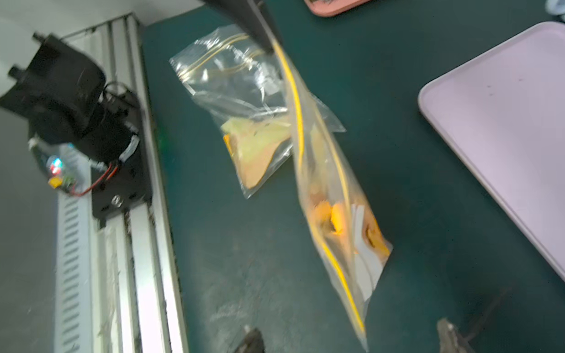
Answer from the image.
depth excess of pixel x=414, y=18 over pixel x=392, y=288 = 186 mm
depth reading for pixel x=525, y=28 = 427 mm
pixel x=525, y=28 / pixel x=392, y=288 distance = 449 mm
